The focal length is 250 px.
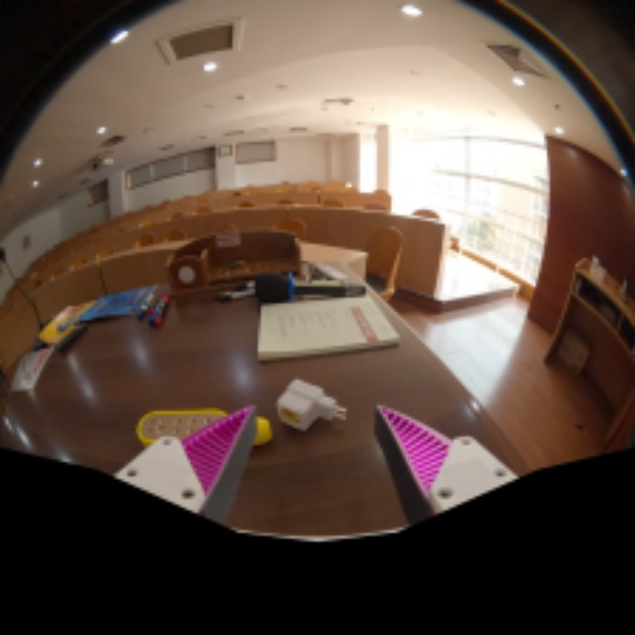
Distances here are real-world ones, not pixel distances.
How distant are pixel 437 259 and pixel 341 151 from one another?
5.696 m

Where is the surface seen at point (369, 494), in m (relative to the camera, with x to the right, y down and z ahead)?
(0.056, 0.191, 0.210)

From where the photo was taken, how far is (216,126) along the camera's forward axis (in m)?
3.264

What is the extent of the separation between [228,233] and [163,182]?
23.712 ft

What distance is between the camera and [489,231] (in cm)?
347.9

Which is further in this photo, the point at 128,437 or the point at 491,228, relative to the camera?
the point at 491,228

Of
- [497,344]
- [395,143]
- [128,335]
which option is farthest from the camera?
[395,143]

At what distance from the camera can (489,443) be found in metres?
0.237

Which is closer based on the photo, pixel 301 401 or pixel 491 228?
pixel 301 401

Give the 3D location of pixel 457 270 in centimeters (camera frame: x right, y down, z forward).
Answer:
(210.5, -69.0, 326.7)

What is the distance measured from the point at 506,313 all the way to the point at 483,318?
50.8 cm

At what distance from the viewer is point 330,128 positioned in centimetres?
476.2

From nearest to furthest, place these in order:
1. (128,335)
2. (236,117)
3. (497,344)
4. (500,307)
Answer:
(128,335) < (497,344) < (500,307) < (236,117)

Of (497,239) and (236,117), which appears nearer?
(236,117)

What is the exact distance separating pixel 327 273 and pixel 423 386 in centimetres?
44.0

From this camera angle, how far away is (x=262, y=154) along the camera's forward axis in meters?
5.751

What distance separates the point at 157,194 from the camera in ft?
17.796

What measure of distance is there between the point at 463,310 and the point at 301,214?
2.190 meters

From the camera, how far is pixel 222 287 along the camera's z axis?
2.174ft

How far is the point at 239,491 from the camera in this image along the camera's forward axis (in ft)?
0.694

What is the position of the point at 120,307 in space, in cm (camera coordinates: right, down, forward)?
(-61.8, -2.8, 59.0)

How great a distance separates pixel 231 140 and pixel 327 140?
2763 mm

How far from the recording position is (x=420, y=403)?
12.54 inches
